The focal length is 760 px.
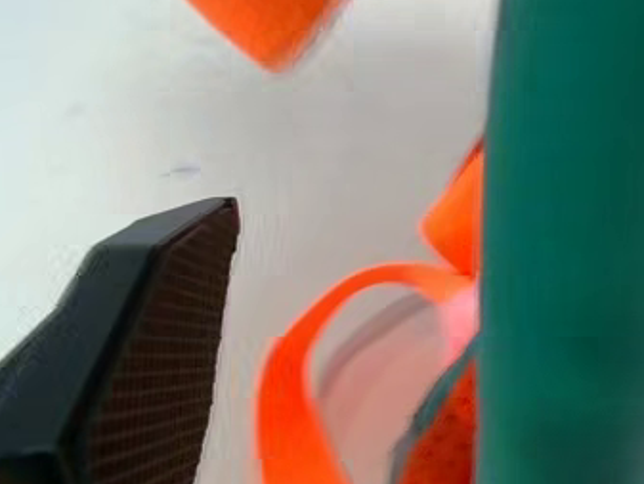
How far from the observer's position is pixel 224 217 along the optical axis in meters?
0.100

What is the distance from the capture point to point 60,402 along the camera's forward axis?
65 millimetres

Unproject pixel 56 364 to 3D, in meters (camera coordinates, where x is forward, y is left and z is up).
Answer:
(0.071, 0.023, -0.011)

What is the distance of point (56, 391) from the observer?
0.067 meters

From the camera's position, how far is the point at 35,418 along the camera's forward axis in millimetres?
65

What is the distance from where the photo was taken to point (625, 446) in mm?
77

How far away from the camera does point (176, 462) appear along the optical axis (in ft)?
0.271

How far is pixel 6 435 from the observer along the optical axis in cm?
6.5

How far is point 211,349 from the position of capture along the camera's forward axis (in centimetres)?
9.4

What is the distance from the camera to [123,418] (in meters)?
0.069
